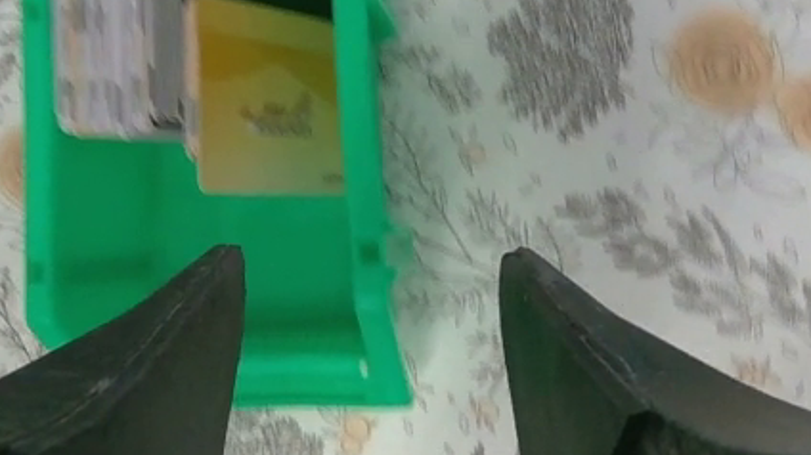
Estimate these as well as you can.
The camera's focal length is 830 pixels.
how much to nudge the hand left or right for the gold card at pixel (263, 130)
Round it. 0.04 m left.
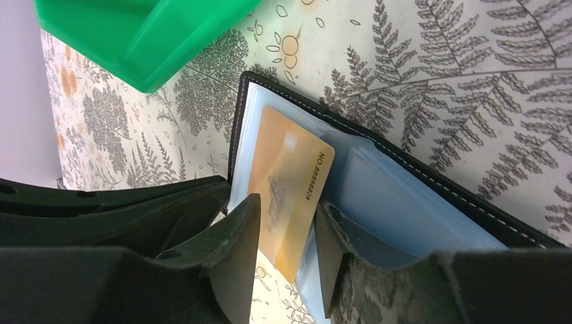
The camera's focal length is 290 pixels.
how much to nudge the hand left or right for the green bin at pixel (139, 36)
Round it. 0.08 m left.
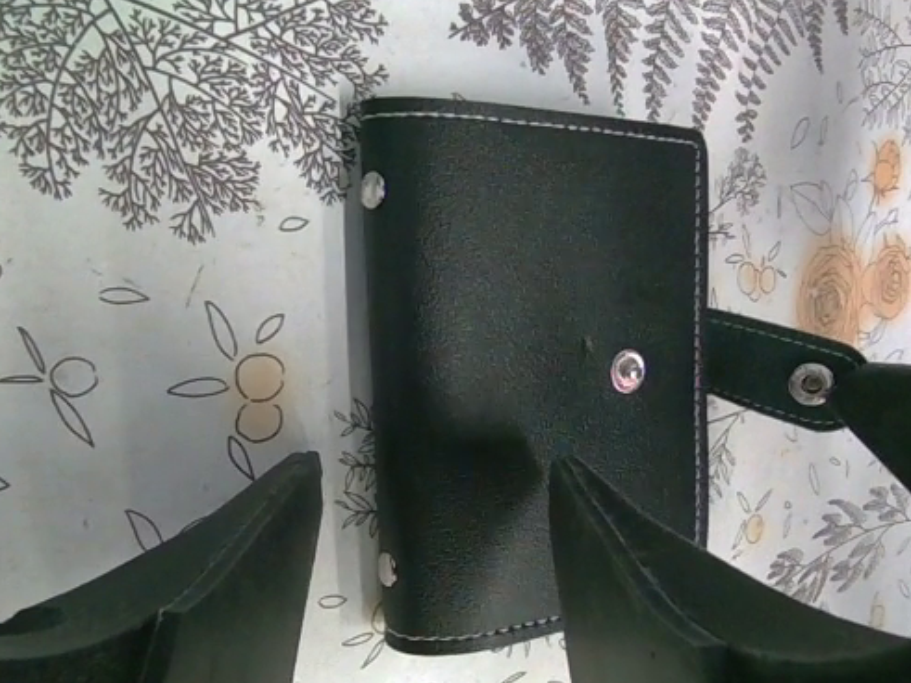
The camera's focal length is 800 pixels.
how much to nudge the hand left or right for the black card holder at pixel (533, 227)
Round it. 0.02 m right.
